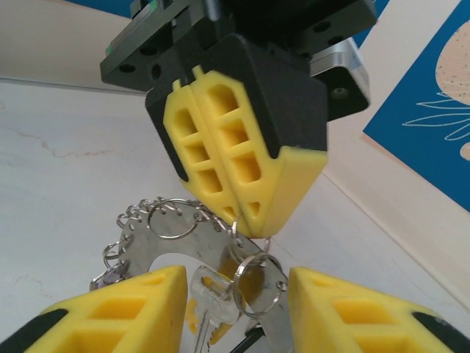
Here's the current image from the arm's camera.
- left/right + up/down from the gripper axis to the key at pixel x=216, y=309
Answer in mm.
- Left 8 mm; down 28 mm
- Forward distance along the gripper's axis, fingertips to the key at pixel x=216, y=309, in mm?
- 11 mm
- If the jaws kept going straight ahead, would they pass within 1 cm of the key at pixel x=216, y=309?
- No
